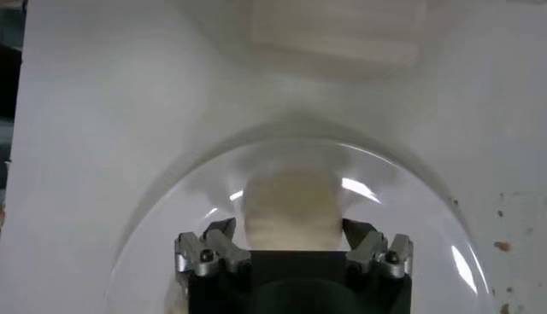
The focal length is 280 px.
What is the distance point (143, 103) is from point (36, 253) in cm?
15.8

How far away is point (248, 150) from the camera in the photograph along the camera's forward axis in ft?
0.76

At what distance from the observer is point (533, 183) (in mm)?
266

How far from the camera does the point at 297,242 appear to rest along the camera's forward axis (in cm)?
24.4

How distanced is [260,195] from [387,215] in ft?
0.37

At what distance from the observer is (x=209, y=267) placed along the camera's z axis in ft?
0.47

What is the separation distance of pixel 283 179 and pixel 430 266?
15.1 centimetres

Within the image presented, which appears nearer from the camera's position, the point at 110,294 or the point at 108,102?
the point at 110,294

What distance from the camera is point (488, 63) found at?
10.81 inches

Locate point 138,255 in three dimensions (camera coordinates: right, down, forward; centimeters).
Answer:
(-11.0, 7.8, 22.2)

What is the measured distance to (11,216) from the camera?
241mm

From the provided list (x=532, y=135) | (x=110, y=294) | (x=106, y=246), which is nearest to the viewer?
(x=110, y=294)

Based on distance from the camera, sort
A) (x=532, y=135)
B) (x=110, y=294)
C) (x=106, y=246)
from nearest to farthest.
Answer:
(x=110, y=294)
(x=106, y=246)
(x=532, y=135)

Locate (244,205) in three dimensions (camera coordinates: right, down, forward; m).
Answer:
(-0.028, 0.040, 0.239)

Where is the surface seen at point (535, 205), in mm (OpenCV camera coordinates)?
(246, 45, 264)

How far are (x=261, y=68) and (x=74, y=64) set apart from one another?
17.3 cm

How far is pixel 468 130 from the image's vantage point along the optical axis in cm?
26.8

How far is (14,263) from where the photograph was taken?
238 mm

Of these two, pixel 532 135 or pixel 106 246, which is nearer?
pixel 106 246

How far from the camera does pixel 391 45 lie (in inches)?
10.70

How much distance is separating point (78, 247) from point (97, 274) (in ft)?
0.09

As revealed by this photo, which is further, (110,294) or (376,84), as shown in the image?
(376,84)

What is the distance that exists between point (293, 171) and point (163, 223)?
115 mm
